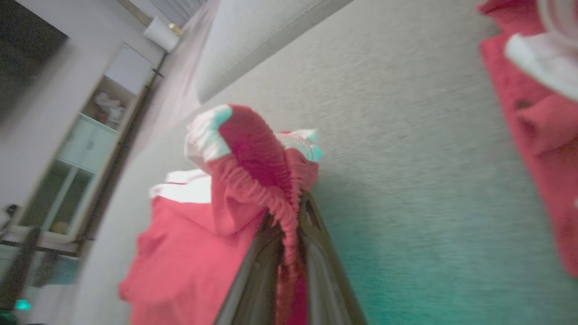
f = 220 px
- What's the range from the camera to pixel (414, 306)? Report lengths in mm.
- approx. 109 mm
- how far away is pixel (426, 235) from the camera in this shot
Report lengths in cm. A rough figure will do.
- approx. 12 cm
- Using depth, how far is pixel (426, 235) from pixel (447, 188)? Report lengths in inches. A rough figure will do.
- approx. 1 in
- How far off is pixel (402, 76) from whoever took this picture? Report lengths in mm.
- approx. 162 mm
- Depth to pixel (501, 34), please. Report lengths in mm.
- approx. 122 mm
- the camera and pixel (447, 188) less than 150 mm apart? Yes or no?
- yes
